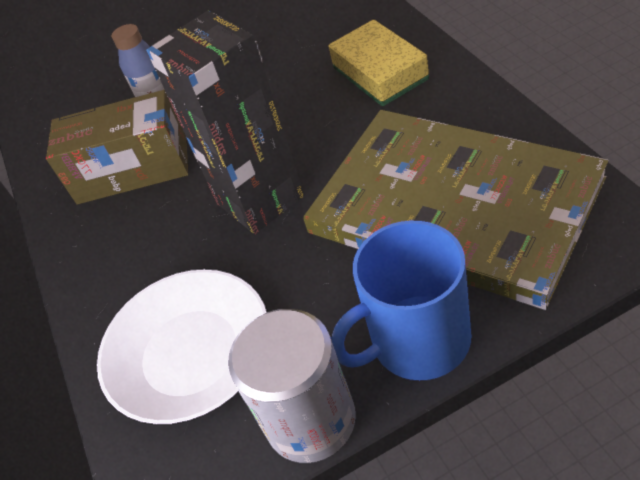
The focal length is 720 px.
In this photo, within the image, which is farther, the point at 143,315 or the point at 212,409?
the point at 143,315

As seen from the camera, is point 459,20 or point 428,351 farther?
point 459,20

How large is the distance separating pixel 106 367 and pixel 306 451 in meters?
0.20

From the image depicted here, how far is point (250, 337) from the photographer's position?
513 mm

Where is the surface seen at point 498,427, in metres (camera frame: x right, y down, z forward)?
(0.372, 0.391, 1.511)

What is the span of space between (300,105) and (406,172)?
19.6 centimetres

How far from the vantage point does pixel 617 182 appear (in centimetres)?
67.6

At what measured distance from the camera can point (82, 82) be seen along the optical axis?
3.179ft

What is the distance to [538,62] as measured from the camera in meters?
2.22

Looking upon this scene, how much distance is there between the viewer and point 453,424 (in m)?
1.53

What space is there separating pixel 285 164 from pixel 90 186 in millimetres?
237

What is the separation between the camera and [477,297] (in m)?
0.63

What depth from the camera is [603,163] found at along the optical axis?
66.4 centimetres

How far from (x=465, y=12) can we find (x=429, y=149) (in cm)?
191.1

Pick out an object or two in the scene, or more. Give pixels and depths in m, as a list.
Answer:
- box (118, 147): 0.761 m
- book (468, 194): 0.673 m

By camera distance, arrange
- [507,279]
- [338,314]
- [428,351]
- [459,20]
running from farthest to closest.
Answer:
[459,20]
[338,314]
[507,279]
[428,351]

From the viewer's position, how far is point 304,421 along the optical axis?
50.7 centimetres

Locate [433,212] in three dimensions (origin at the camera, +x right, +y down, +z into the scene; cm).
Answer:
(10.5, -2.5, 66.8)
